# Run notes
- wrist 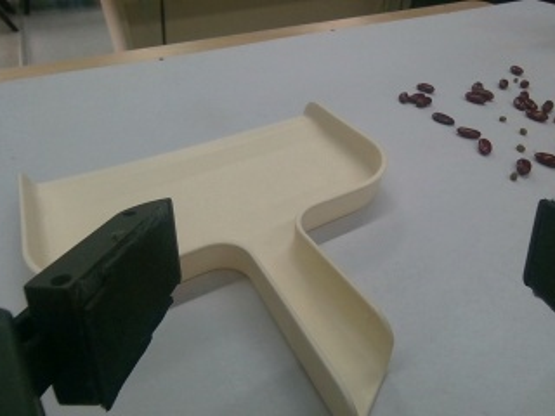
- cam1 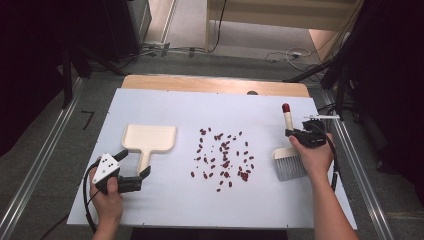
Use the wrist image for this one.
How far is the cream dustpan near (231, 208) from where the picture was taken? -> about 0.196 meters
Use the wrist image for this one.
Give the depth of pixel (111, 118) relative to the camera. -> about 0.275 meters
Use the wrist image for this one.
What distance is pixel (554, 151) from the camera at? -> about 0.235 meters
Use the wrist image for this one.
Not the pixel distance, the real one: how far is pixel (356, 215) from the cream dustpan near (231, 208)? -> about 0.064 meters
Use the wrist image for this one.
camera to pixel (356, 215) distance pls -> about 0.192 meters
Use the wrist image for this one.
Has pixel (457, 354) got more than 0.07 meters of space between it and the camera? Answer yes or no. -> yes
